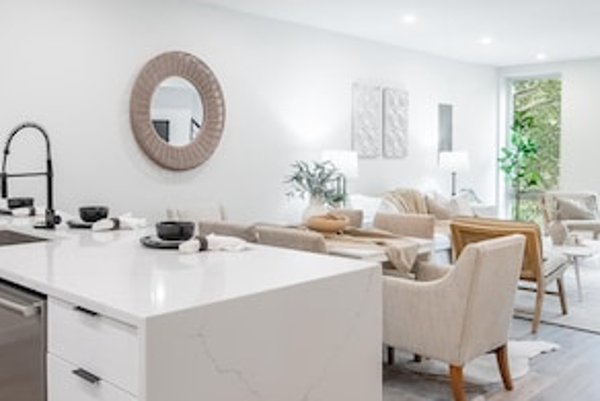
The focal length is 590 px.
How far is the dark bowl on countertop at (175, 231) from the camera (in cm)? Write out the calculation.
Edge pixels: (155, 231), (195, 231)
True size ≈ 15.5 cm
Size in the image = 195 − 155 = 40 px
Depth = focal length × true size ÷ size in the image = 590 × 15.5 ÷ 40 = 228.6 cm
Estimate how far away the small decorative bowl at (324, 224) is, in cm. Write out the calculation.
Edge pixels: (305, 222), (347, 225)
True size ≈ 30.3 cm
Size in the image = √((347 − 305)² + (225 − 222)²) = 42 px
Depth = focal length × true size ÷ size in the image = 590 × 30.3 ÷ 42 = 425.6 cm
